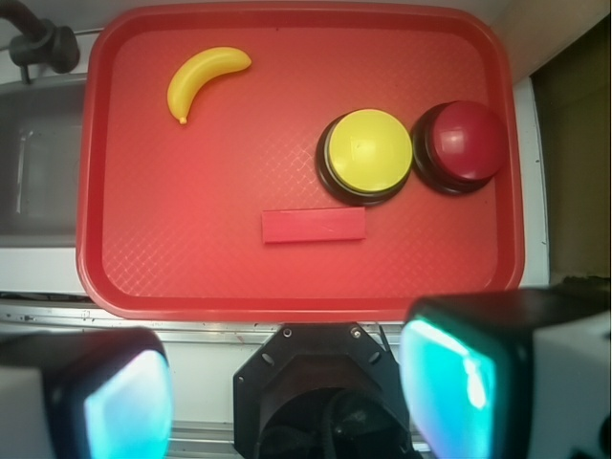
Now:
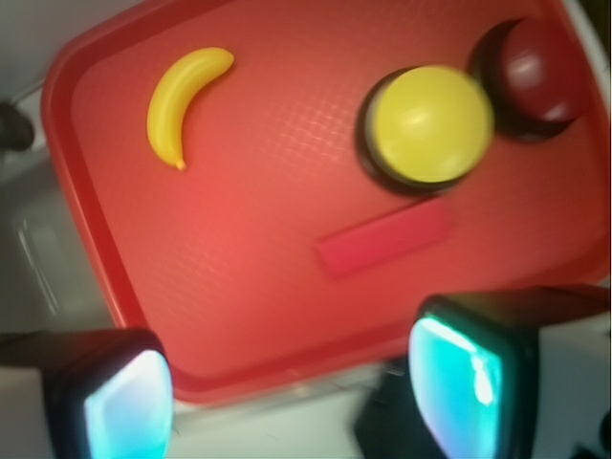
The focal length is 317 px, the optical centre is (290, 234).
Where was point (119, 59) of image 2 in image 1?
[167, 34]
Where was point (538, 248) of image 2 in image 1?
[432, 275]
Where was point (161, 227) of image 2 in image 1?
[148, 163]
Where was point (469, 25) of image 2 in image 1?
[424, 99]
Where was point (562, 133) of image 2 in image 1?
[472, 194]
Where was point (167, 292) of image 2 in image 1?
[131, 215]
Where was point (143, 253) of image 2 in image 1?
[125, 179]
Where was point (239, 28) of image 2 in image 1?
[262, 46]
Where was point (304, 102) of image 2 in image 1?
[289, 111]
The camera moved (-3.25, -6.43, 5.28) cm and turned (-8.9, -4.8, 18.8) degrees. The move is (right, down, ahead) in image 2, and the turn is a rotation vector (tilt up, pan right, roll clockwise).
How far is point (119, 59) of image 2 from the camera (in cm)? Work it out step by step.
Match in image 1: (167, 34)
Lens distortion: too large to triangulate
Estimated depth ≈ 23.8 cm
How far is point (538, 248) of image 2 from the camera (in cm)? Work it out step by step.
Match in image 1: (432, 275)
Lens distortion: too large to triangulate
Estimated depth ≈ 22.4 cm
